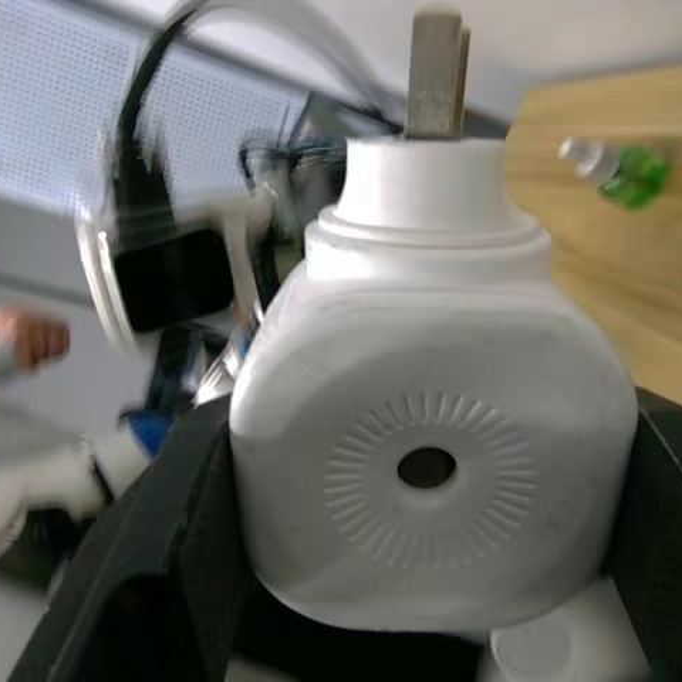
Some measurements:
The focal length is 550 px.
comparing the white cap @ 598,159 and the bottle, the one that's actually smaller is the white cap.
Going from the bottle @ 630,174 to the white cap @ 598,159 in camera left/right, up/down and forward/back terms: 2.4 centimetres to the left, 1.1 centimetres up and 0.0 centimetres back.
